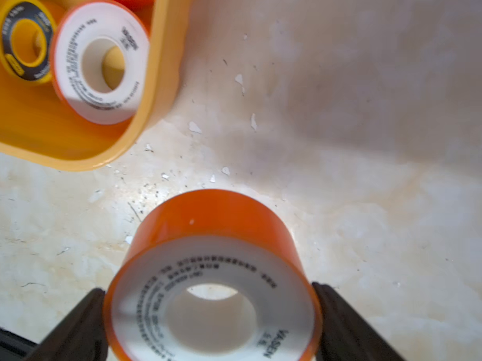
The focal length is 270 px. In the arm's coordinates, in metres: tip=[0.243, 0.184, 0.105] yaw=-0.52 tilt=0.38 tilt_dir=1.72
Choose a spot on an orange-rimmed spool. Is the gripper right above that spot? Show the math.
Orange-rimmed spool: pixel (210, 242)
Where the gripper would land: (245, 206)
Error right in the picture ~ 0.003 m
Error up in the picture ~ 0.029 m (measured in the arm's xy plane; from this camera angle, the point appears below the landing spot)
Picture right, in the arm's axes = (cos(yaw), sin(yaw)) = (cos(-0.52), sin(-0.52)) = (0.868, -0.497)
Picture up, in the arm's axes = (-sin(yaw), cos(yaw)) = (0.497, 0.868)
Move = error right * picture right + error up * picture up = 0.003 * (0.868, -0.497) + 0.029 * (0.497, 0.868) = (0.017, 0.024) m
New position = tip + move = (0.243, 0.184) + (0.017, 0.024) = (0.260, 0.208) m
Length of the move = sqrt(0.017**2 + 0.024**2) = 0.029 m
Lined up (within 0.02 m)? 0.029 >= 0.02, so no
